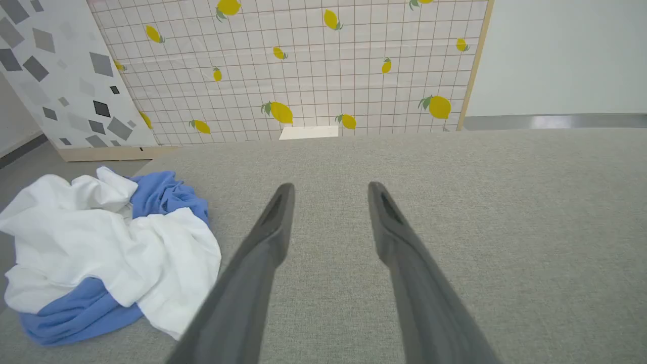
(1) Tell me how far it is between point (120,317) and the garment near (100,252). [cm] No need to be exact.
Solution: 6 centimetres
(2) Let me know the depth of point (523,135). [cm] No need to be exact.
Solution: 41 centimetres
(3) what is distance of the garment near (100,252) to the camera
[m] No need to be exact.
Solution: 0.22 metres
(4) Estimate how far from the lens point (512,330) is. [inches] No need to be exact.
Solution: 7 inches
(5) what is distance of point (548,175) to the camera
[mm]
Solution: 311 millimetres
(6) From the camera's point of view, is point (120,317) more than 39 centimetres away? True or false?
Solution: false
